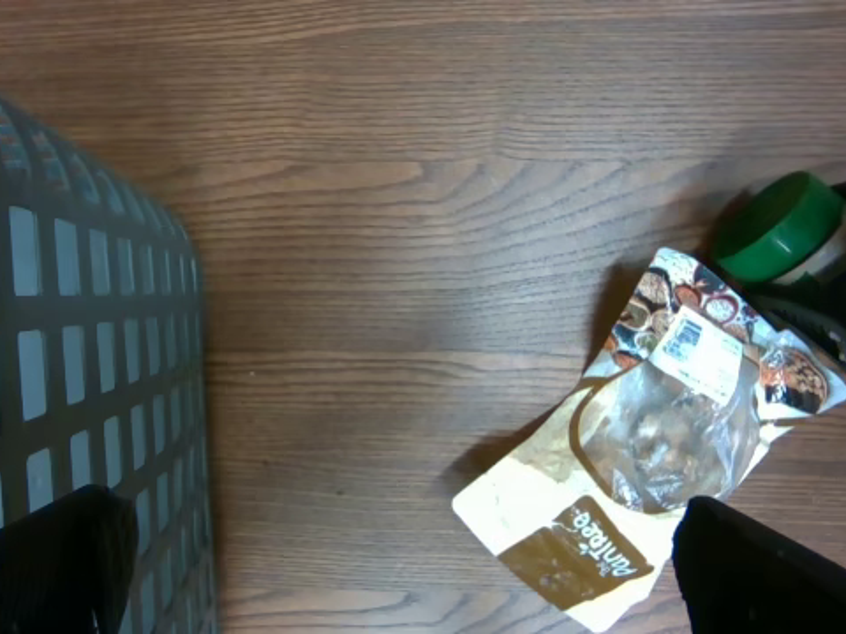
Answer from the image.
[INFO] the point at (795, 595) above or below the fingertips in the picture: below
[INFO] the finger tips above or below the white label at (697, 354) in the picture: below
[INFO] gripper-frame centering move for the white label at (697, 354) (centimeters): 16.7 right / 8.6 down
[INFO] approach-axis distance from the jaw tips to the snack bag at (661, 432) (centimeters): 20.2
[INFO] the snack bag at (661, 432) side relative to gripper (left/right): right
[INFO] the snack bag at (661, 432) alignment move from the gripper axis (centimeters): 15.5 right / 13.5 down
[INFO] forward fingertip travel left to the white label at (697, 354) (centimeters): 20.8
